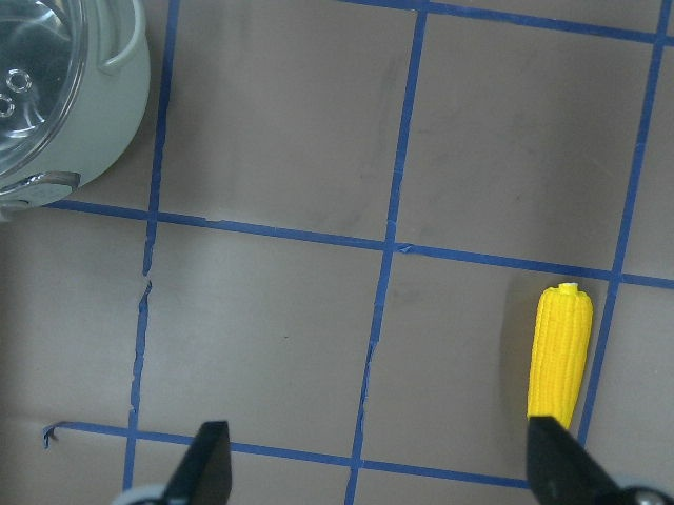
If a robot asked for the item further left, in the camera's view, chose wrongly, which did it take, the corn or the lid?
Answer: the corn
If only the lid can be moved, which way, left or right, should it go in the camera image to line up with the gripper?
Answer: right
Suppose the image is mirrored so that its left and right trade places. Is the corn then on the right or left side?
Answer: left
